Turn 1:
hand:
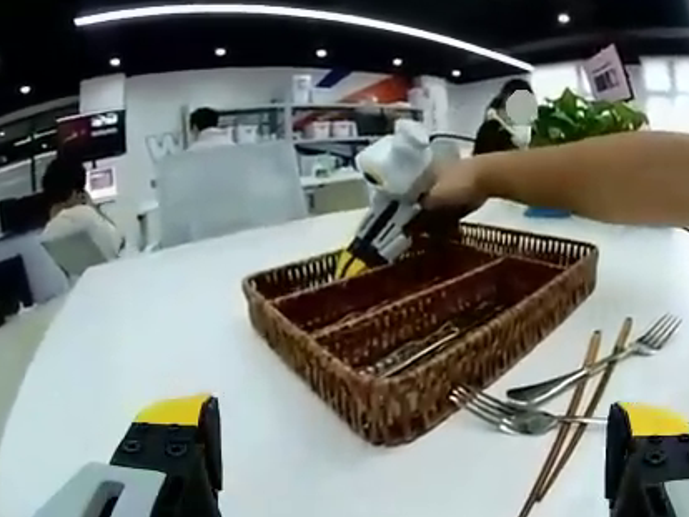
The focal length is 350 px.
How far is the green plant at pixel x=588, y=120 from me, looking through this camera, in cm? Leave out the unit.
56.8
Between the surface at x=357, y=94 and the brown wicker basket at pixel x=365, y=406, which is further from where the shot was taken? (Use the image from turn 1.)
surface at x=357, y=94
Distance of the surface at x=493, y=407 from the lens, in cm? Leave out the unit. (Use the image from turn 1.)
19.5
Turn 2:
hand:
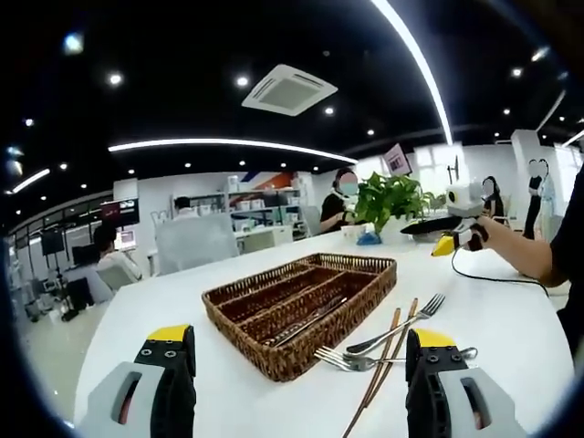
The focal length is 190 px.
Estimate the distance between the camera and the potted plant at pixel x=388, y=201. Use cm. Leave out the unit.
69.8
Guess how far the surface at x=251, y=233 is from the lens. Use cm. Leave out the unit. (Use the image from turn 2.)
298.8
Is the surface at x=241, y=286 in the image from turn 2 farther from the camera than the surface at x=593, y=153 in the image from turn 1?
yes
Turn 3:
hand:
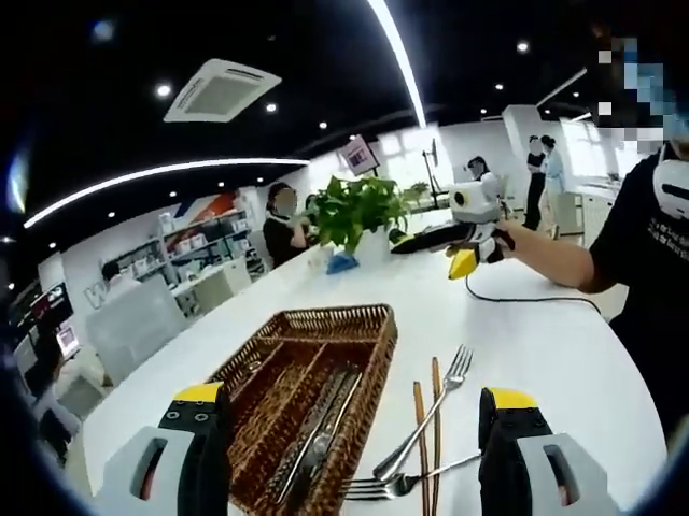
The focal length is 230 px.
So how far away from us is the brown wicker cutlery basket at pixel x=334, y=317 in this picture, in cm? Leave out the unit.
41.6
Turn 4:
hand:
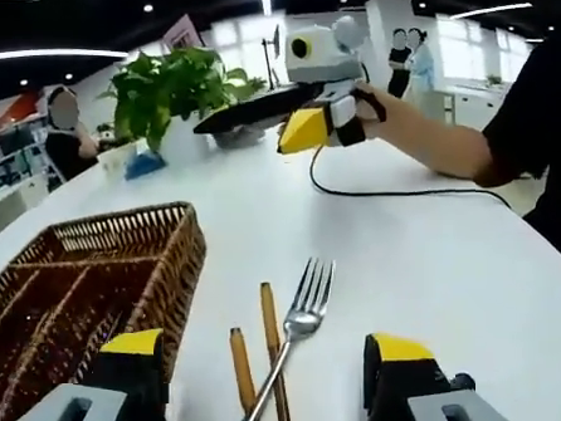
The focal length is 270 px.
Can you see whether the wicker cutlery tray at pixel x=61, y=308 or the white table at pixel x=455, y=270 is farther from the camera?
white table
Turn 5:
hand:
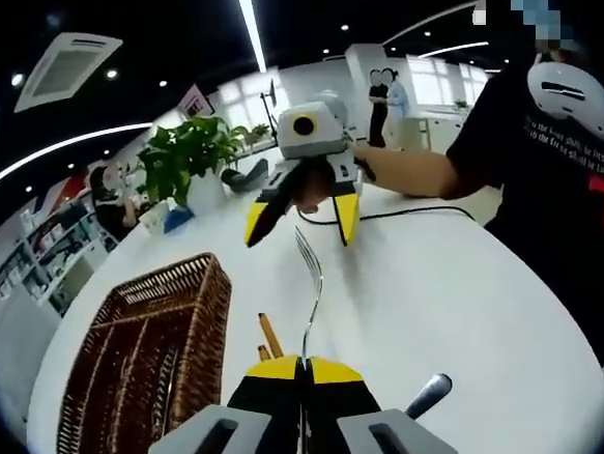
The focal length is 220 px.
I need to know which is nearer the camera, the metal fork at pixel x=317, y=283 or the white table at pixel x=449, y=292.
white table
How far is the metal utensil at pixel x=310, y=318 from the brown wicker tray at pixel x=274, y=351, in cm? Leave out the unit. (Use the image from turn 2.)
14.1
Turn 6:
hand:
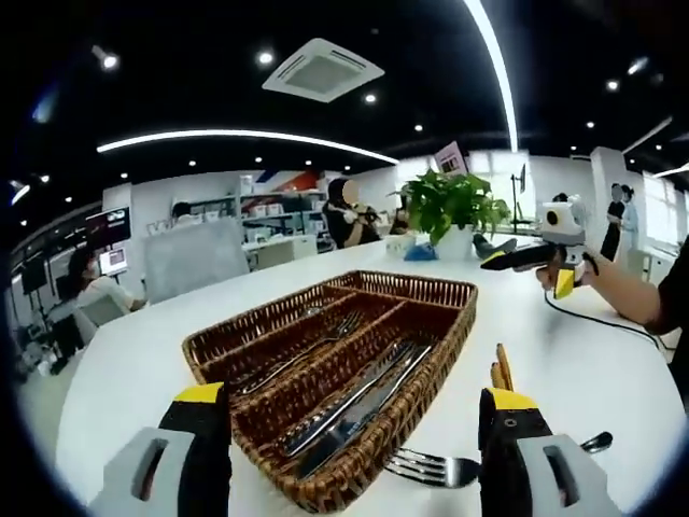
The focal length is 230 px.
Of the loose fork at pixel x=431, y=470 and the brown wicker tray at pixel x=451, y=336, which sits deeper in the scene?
brown wicker tray
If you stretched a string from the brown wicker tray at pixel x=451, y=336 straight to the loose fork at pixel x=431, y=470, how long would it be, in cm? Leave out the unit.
12.2
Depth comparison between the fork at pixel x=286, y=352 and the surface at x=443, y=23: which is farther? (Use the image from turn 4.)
surface at x=443, y=23
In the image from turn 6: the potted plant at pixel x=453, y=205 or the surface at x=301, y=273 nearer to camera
potted plant at pixel x=453, y=205
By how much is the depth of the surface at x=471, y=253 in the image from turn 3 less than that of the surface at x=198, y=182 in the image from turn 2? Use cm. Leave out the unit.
388.8
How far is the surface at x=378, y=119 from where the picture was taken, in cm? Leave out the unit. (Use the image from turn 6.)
305.0
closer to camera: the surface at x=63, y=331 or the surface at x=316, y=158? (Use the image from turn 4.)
surface at x=63, y=331
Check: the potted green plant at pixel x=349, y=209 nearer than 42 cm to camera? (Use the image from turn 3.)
no
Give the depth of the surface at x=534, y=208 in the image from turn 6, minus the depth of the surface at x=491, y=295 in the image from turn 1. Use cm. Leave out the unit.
297.2
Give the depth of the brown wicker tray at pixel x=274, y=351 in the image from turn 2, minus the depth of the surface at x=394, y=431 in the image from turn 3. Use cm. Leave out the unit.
-3.5
